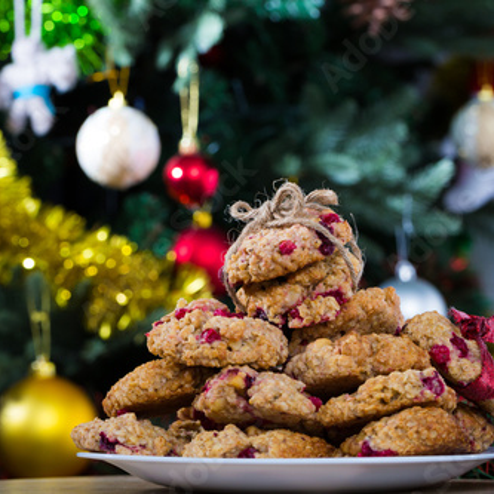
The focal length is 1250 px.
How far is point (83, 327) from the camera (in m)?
1.06
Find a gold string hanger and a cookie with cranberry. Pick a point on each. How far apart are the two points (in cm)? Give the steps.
Gold string hanger: at (40, 324), depth ≈ 102.9 cm
Cookie with cranberry: at (257, 444), depth ≈ 62.0 cm
Gap across the image ≈ 15.9 cm
Depth gap = 102.9 − 62.0 = 40.9 cm
Straight-line distance = √(gap across the image² + depth gap²) = √(15.9² + 40.9²) = 43.9 cm
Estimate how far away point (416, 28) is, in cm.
118.2
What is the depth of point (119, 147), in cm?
100.5
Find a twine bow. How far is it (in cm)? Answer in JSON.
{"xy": [290, 215], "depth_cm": 66.4}
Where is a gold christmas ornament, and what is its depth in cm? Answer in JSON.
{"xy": [40, 405], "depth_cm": 95.2}
